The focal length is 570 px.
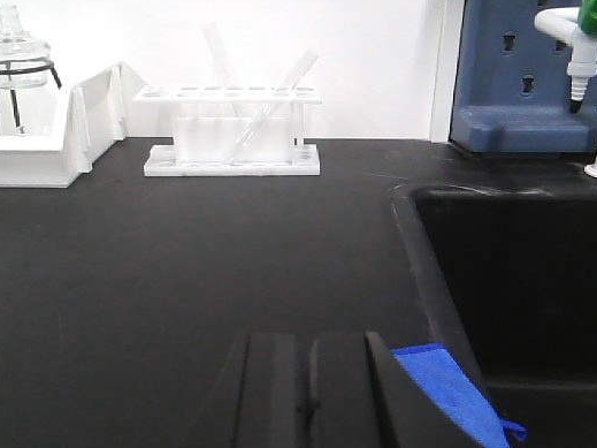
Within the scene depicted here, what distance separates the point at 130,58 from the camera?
0.800 m

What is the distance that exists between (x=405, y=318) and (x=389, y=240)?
131 millimetres

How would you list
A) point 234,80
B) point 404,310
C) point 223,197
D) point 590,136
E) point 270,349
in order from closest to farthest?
1. point 270,349
2. point 404,310
3. point 223,197
4. point 590,136
5. point 234,80

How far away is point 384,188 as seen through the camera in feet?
2.183

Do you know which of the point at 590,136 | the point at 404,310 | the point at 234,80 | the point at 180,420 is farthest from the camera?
the point at 234,80

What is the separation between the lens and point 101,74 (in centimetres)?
74.1

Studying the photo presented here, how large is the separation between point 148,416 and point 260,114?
43.5 centimetres

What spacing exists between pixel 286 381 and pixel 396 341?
320 mm

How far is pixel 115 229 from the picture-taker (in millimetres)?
569

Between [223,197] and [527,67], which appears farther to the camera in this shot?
[527,67]

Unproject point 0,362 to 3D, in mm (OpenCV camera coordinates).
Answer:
(-199, 92, 386)

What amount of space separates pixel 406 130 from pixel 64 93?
0.461 metres

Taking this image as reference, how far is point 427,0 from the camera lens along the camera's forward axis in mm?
760

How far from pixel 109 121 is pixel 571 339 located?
66.9 cm

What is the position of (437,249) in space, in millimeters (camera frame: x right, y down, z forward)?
(166, 30, 674)

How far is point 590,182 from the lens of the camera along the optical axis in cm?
67.1

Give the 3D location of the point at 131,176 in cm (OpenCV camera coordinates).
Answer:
(-20.2, -5.7, 69.6)

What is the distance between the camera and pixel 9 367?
1.246 feet

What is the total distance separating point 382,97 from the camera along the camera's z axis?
817 millimetres

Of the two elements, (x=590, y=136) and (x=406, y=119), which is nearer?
(x=590, y=136)

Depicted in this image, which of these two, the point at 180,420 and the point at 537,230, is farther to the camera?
the point at 537,230

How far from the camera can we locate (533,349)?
0.719 metres

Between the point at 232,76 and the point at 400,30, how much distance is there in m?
0.241
